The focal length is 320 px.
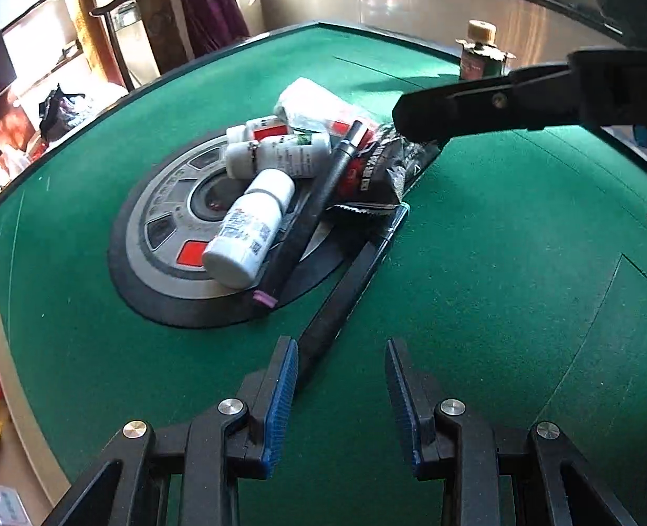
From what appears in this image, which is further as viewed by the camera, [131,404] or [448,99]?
[131,404]

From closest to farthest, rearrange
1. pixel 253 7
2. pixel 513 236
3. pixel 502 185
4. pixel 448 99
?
pixel 448 99 < pixel 513 236 < pixel 502 185 < pixel 253 7

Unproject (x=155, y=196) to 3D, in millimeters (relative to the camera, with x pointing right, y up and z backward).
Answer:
(-155, 62, -267)

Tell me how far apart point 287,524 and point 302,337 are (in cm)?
10.1

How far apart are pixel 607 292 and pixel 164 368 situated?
30.1 centimetres

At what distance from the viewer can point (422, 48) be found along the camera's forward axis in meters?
0.432

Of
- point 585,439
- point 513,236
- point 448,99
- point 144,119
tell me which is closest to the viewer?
point 448,99

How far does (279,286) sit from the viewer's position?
7.31 inches

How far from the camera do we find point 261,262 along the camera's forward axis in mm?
189

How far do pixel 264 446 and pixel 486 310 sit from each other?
152 millimetres

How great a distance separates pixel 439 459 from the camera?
0.060m

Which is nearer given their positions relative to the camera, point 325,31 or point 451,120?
point 451,120

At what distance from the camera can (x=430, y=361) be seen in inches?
6.28

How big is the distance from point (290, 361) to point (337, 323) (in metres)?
0.073

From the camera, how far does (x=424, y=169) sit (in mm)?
232

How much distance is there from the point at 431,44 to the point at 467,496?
0.589 metres

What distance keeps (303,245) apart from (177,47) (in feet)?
3.890

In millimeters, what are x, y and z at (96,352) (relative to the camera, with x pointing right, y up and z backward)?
(-161, -61, -182)

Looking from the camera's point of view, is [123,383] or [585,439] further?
[123,383]

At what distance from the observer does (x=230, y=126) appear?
323mm

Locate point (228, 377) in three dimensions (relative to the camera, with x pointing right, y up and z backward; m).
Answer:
(-0.053, -0.063, -0.167)

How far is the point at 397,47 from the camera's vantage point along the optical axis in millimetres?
445

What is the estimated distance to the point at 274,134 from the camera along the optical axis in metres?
0.239
